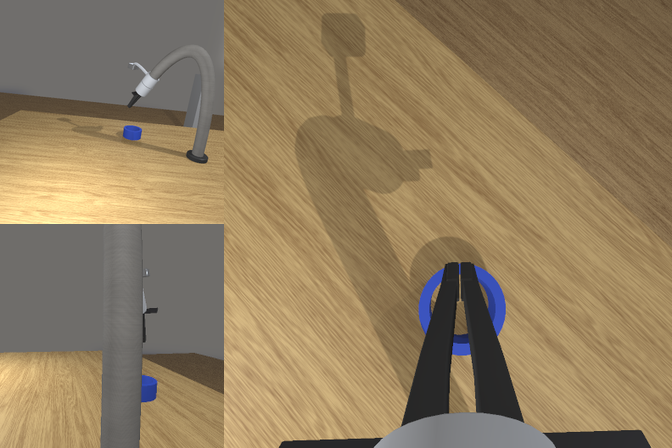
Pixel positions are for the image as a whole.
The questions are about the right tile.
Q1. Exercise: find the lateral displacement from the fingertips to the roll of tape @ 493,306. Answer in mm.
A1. 41mm to the right.

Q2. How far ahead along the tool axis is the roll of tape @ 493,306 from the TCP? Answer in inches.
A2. Around 3.3in.

